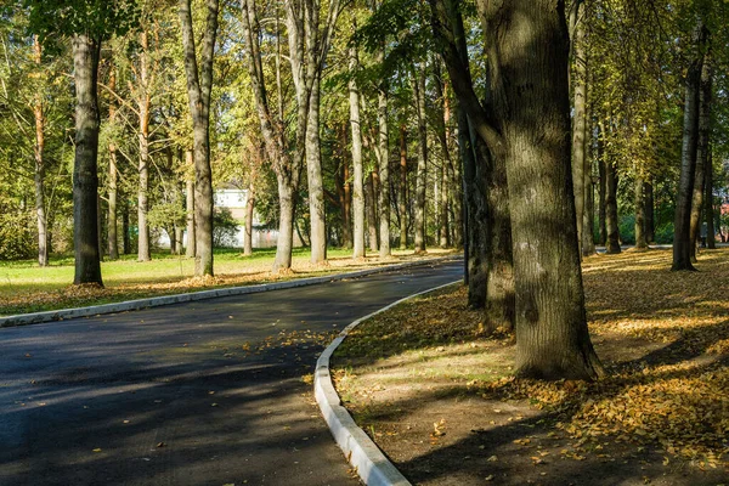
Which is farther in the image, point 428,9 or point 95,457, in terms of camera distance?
point 428,9

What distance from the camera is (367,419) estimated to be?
6.19 meters

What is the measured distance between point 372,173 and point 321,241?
718 inches

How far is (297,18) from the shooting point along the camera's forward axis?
25.5 m

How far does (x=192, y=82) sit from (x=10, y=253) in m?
26.5

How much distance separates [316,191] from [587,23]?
48.2 ft

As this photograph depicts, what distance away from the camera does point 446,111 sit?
40812 mm

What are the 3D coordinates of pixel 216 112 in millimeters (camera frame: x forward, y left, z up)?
(41281, 8410, 7441)

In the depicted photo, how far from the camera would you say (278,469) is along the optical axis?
5.11 metres

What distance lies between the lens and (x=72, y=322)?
531 inches

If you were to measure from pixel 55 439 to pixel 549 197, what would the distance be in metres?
4.81

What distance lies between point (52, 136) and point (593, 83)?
93.4 ft

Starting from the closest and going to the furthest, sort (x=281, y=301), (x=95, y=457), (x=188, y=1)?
(x=95, y=457) < (x=281, y=301) < (x=188, y=1)

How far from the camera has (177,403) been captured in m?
7.11

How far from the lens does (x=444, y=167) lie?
45.6 meters

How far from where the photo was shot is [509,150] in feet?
23.4

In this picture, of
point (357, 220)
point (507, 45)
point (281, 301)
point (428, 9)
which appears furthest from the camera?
point (357, 220)

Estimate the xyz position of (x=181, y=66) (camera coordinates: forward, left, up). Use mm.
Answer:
(35219, 8888, 8592)

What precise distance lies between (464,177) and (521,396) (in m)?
6.34

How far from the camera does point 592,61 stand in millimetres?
24297

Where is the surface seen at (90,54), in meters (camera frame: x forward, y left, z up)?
(18.58, 7.02, 4.84)

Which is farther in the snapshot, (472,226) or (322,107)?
(322,107)

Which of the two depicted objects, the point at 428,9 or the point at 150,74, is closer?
the point at 428,9
